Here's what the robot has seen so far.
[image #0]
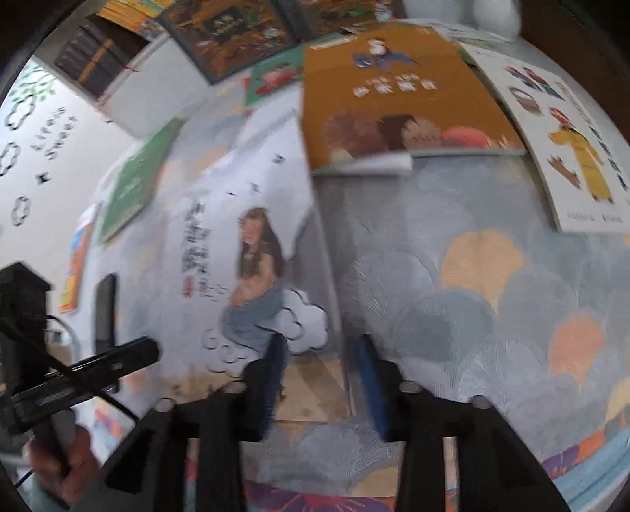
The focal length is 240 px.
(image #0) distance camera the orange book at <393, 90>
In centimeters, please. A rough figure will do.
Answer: 14 centimeters
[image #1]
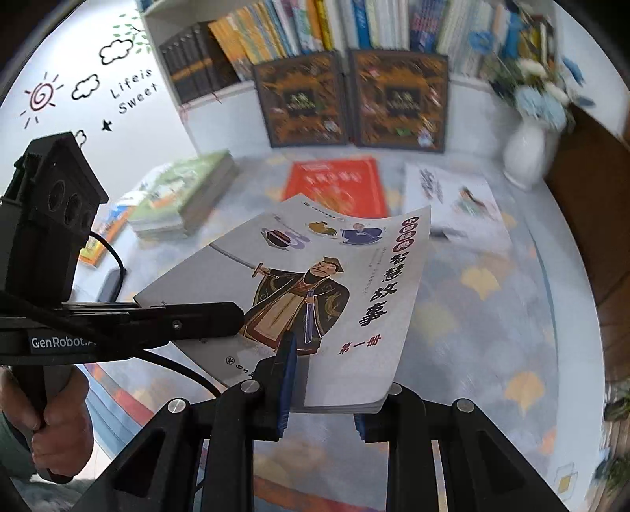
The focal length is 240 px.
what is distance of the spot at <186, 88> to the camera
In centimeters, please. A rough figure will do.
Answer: 45 centimeters
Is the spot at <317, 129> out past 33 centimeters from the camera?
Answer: yes
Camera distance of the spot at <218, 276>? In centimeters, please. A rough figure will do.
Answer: 15 centimeters
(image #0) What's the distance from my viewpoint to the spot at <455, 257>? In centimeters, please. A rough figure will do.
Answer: 12 centimeters
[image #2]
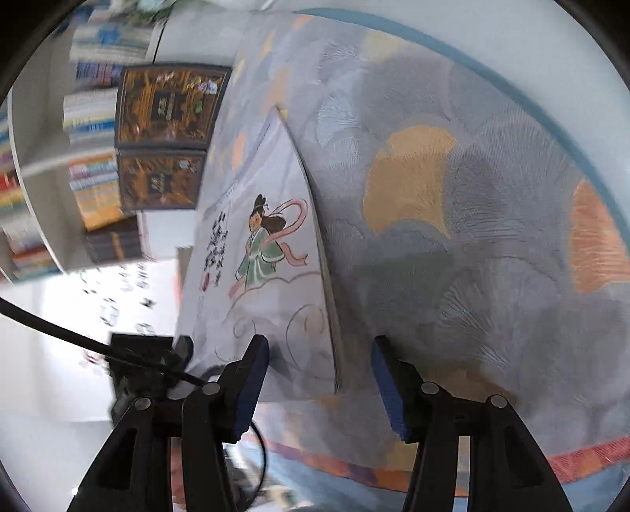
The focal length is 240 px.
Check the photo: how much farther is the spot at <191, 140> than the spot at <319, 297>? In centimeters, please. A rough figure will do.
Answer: 30 centimeters
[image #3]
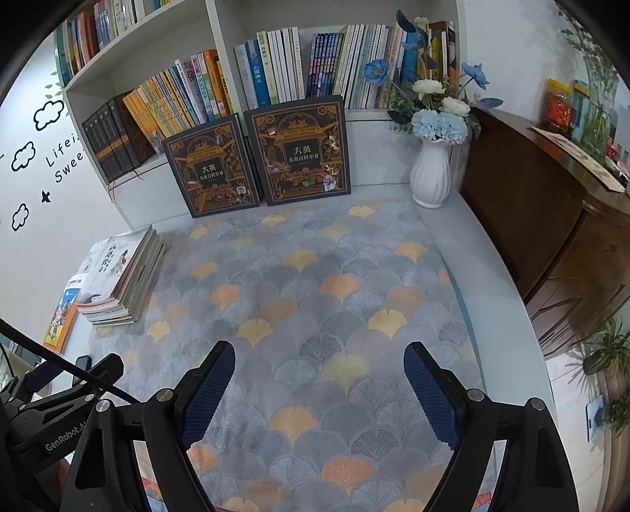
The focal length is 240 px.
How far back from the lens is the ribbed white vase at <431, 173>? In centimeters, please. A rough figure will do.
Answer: 42 centimeters
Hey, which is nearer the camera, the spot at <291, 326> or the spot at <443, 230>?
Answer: the spot at <291, 326>
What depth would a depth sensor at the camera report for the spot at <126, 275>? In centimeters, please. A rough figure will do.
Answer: 37 centimeters
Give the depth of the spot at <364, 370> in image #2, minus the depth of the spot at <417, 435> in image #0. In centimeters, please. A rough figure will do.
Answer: 7 centimeters
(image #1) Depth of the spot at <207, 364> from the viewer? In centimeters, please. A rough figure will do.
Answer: 11 centimeters
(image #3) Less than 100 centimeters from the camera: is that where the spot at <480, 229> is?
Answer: yes
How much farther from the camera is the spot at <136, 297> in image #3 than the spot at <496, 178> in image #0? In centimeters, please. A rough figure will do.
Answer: 27 centimeters
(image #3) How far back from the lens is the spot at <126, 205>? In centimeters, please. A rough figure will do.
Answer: 56 centimeters
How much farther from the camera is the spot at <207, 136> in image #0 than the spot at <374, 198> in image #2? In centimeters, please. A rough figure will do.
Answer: 14 centimeters
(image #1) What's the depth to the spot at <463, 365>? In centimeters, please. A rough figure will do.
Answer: 20 centimeters
